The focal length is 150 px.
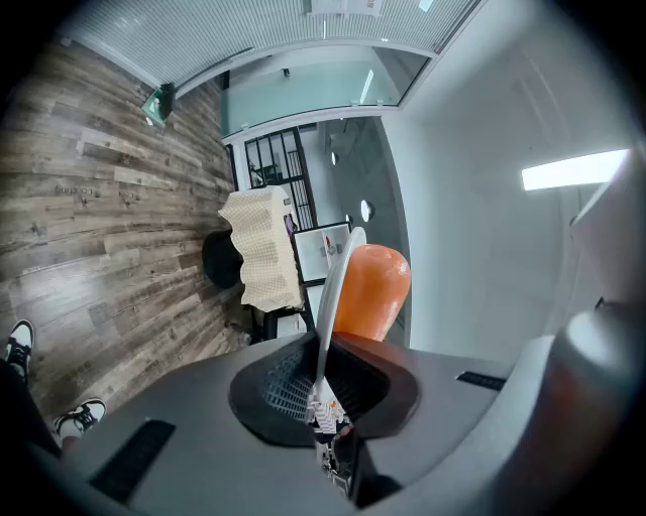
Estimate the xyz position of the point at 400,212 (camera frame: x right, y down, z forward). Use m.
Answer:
(0.967, -0.570, 1.736)

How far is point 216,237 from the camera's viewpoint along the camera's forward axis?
108.3 cm

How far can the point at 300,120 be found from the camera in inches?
53.66

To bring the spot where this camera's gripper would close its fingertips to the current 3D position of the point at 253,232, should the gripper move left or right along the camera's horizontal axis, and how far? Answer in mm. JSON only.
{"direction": "left", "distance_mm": 349}

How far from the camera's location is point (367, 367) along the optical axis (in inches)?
2.51

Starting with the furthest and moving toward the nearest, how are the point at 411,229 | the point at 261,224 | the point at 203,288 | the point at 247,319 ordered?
the point at 411,229 → the point at 247,319 → the point at 203,288 → the point at 261,224

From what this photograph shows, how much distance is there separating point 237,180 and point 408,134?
87.24 inches

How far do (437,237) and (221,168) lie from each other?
2.70 m

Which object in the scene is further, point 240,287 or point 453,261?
point 453,261

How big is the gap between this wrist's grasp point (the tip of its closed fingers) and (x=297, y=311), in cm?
124.1

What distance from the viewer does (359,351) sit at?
75mm

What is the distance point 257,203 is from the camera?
0.76 meters

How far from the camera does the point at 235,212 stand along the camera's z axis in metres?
0.74

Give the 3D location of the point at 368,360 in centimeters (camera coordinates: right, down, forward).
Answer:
(2.3, 5.1, 6.6)

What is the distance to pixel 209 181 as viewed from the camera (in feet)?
3.65

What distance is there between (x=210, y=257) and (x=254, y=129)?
147.0cm

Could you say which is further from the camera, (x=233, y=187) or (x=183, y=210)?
(x=233, y=187)

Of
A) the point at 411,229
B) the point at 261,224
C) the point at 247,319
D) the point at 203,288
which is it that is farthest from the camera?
the point at 411,229

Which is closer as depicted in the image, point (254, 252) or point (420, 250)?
point (254, 252)

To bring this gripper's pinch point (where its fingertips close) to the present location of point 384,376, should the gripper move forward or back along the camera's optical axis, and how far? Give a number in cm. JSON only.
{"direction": "back", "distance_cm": 5.6}

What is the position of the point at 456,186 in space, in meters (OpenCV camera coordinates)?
(1.879, -0.995, 1.608)

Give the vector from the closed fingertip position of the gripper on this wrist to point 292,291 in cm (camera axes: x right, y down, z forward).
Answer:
(-18.7, 14.9, 76.8)

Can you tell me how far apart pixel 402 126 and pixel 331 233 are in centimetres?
179.8

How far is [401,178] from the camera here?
158.6cm

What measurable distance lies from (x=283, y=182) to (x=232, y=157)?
726 millimetres

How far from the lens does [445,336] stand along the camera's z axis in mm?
1964

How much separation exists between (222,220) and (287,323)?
113.1 cm
